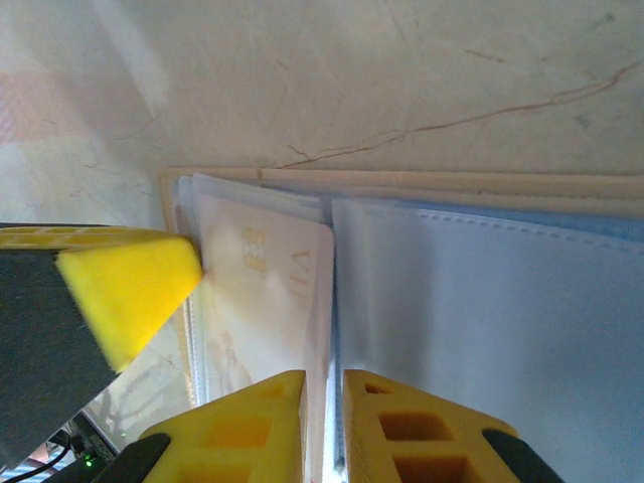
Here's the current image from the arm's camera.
The estimated distance from the point at column 534, row 299 to the whitish card located at column 262, row 292 is 7.4 cm.
Out of the wide pale-blue sleeve located at column 483, row 322 and the whitish card located at column 262, row 292, closest to the camera is the wide pale-blue sleeve.
Measured from the camera, the point at column 180, row 326 is 17.3 cm away.
The range from the camera to the point at column 408, row 279 is 8.4 cm.
